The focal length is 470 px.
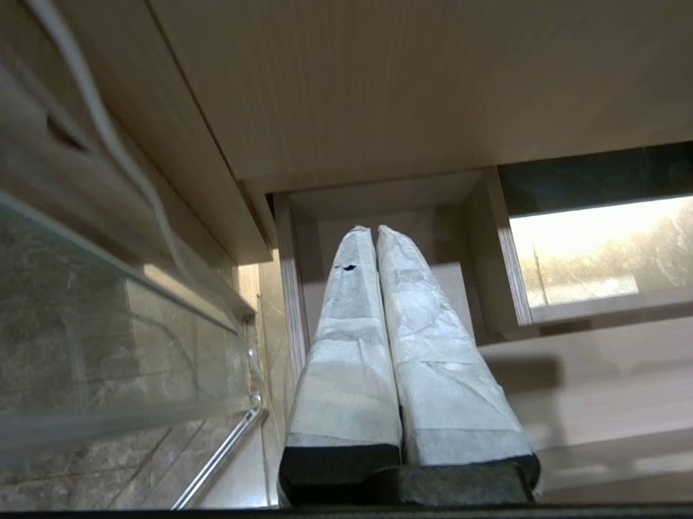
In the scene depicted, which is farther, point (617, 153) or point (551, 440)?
point (617, 153)

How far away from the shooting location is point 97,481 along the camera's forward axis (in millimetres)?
739

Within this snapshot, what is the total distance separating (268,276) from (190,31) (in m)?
0.669

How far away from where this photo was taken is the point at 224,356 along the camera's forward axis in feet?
2.191

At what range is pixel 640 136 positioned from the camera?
489 millimetres

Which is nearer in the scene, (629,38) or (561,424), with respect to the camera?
(629,38)

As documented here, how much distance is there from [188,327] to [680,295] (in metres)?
0.564

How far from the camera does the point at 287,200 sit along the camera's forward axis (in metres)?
0.549

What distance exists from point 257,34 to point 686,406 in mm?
693

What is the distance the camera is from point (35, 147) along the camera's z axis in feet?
0.855

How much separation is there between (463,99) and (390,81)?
0.069 m

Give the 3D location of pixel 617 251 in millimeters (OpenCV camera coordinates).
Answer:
(399, -12, 706)

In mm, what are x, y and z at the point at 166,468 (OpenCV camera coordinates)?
(-299, 347, 752)

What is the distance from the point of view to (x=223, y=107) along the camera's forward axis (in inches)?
13.01

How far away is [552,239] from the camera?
2.323 ft

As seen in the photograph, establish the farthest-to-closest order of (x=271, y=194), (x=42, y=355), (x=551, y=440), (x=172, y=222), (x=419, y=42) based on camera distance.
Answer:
(x=551, y=440) > (x=271, y=194) > (x=172, y=222) > (x=419, y=42) > (x=42, y=355)

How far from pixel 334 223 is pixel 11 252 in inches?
17.70

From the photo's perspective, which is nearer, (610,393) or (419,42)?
(419,42)

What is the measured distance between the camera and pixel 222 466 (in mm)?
761

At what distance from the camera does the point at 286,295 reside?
53.6 cm

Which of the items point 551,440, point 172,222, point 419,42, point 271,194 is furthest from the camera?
point 551,440

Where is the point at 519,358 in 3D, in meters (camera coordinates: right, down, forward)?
(0.229, 0.134, 0.632)

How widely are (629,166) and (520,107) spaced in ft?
1.530
